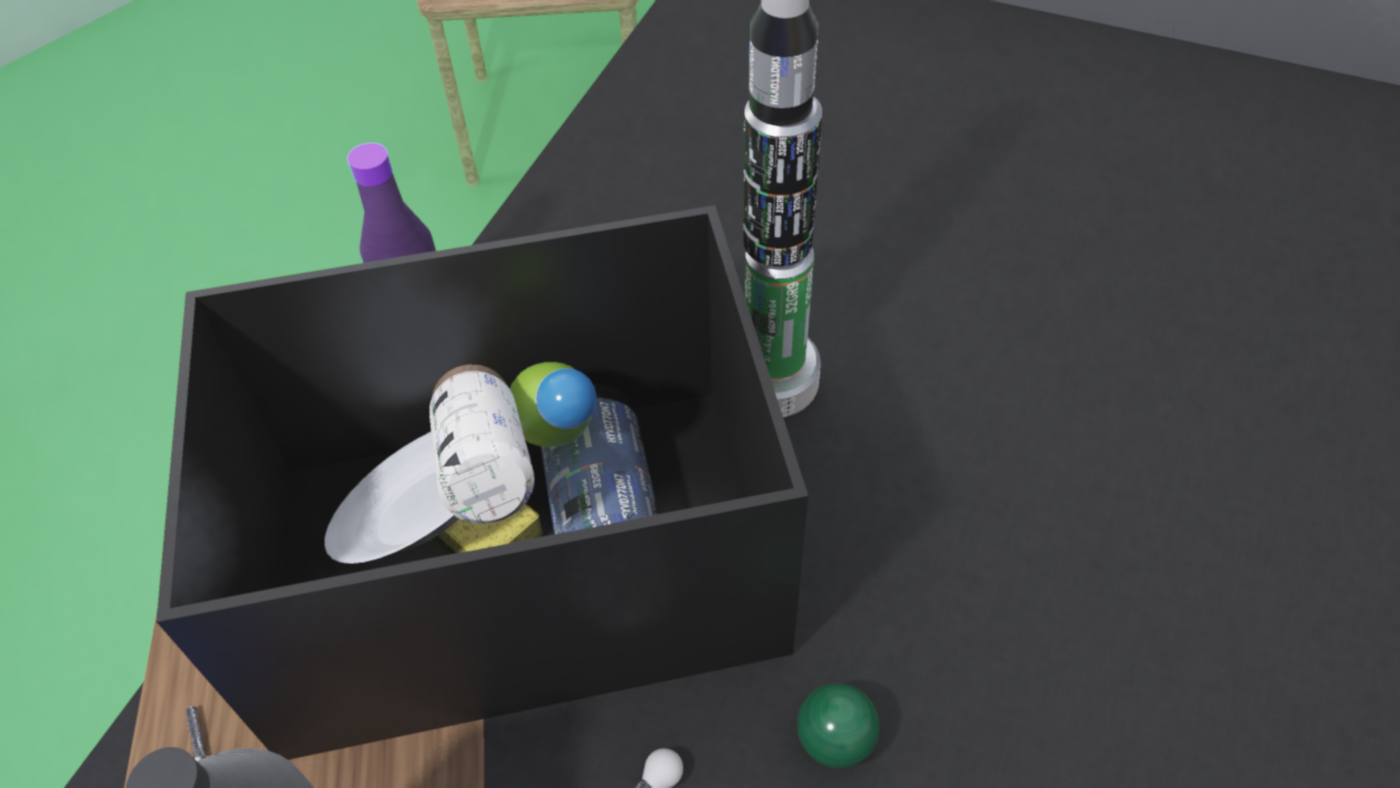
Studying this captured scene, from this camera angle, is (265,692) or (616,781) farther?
(616,781)

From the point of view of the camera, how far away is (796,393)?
38.30 inches

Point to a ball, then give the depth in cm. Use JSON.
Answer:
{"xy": [838, 725], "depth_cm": 77.0}

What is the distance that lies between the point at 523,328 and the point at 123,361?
68.44 inches

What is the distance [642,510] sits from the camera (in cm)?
85.5

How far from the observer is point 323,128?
2734 millimetres

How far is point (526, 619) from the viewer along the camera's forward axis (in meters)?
0.732

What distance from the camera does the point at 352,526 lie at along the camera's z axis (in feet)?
2.897

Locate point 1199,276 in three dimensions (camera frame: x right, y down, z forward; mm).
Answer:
(475, -112, 1088)

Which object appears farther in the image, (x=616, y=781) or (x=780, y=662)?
(x=780, y=662)

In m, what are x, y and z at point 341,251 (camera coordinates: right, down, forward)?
(-0.776, -0.309, 2.478)

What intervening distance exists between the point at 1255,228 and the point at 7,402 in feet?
7.263

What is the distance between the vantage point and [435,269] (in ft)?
2.708

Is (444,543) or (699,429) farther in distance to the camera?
(699,429)

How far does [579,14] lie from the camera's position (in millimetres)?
2996

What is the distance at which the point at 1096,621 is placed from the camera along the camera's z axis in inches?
34.33

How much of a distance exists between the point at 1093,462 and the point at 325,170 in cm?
214.0

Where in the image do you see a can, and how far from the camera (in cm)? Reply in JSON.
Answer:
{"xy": [780, 188], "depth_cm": 80.6}

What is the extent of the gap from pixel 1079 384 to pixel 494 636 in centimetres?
56.6
